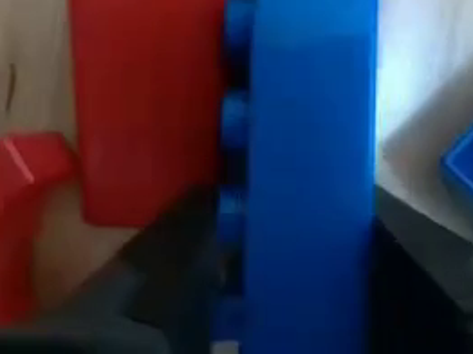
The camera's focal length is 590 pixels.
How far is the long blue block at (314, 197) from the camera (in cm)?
8.5
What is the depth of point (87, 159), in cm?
10.8
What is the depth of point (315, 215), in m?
0.08
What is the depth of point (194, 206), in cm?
9.4
